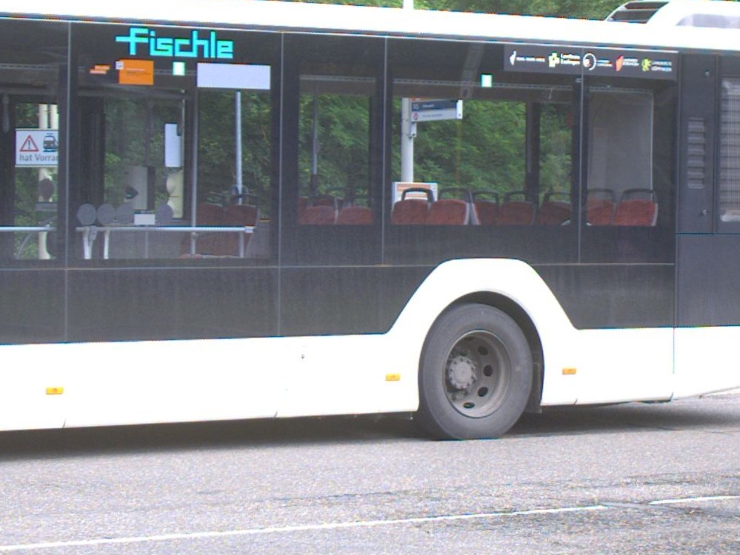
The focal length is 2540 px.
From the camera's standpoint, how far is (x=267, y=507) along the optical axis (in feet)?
43.9

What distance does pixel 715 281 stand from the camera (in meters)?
18.1

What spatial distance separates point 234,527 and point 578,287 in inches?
222

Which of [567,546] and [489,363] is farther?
[489,363]

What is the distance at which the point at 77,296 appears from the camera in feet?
50.4

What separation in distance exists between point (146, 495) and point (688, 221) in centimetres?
569

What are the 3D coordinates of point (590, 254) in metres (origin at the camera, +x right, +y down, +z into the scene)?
(1.51, -0.16, 17.51)

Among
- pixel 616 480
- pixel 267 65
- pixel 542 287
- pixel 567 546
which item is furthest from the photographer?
pixel 542 287

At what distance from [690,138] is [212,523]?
6619mm

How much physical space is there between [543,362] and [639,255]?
1.07 m

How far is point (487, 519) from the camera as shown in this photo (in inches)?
510

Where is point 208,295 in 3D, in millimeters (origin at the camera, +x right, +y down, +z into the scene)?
(-1010, 113, 15858)

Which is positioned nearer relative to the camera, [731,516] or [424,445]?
[731,516]

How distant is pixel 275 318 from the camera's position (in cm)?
1607

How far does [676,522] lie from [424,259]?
4.06 metres

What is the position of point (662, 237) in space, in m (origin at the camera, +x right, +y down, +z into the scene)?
(2.05, -0.28, 17.89)

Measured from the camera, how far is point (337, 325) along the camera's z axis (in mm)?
16377

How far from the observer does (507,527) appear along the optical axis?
1263 centimetres

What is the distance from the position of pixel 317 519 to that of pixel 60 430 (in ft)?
9.40

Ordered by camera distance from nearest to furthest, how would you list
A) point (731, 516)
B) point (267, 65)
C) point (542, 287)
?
point (731, 516)
point (267, 65)
point (542, 287)

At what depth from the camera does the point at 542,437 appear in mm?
17894

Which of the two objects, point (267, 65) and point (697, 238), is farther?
point (697, 238)

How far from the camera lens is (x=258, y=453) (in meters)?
16.3
